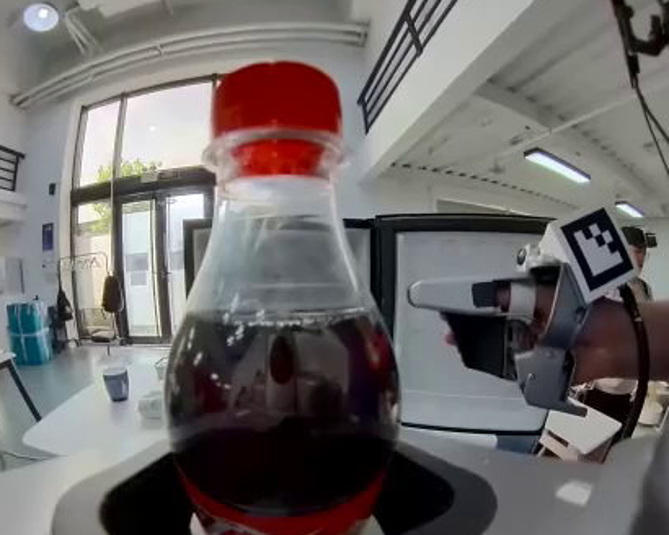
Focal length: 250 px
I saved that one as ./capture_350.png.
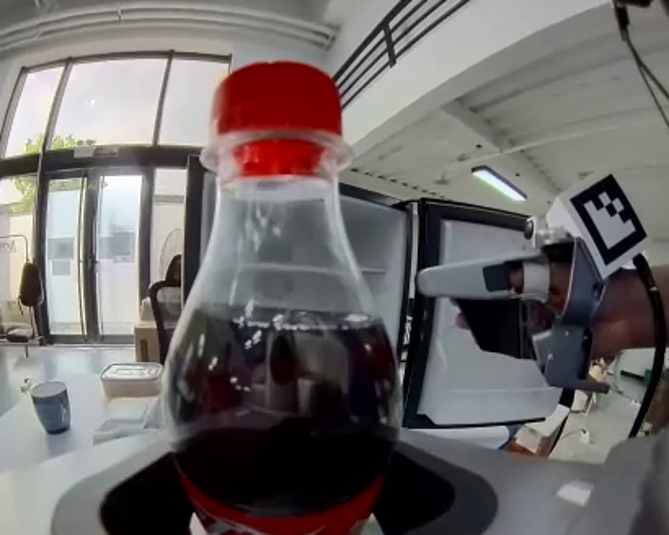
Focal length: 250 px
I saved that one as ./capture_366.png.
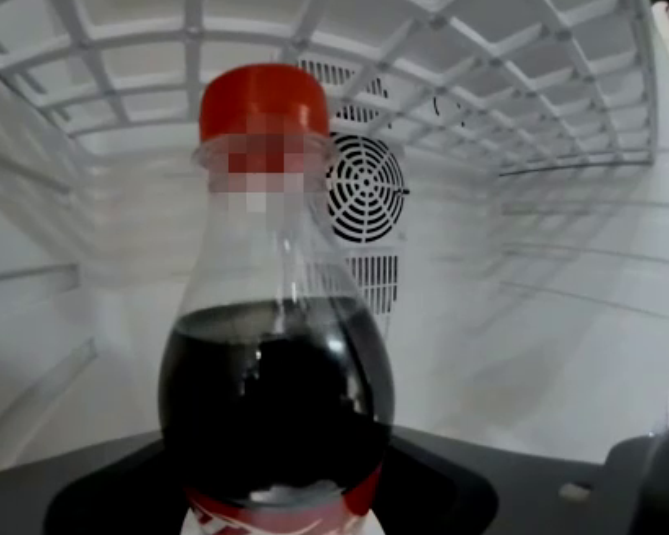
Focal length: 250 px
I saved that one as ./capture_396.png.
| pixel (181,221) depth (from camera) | 0.12 m |
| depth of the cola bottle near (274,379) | 0.07 m |
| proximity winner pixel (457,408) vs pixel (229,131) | Pixel (229,131) |
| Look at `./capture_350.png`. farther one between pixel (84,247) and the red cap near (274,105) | Pixel (84,247) |
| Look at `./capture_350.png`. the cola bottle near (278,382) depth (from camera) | 0.06 m |
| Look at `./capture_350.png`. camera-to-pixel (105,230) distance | 2.83 m |
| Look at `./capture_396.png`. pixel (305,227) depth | 0.09 m |
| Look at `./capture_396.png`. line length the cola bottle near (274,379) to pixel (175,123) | 0.14 m |
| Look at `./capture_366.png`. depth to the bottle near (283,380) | 0.06 m |
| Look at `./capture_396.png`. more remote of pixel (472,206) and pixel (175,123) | Pixel (472,206) |
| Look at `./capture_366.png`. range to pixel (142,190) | 2.56 m |
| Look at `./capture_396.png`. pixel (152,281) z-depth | 0.11 m |
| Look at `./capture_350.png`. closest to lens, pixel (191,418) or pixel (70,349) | Pixel (191,418) |
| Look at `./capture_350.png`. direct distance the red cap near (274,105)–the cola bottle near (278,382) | 0.09 m |
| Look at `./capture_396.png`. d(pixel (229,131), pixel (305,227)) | 0.04 m |
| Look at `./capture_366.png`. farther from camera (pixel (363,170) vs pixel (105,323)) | Pixel (363,170) |
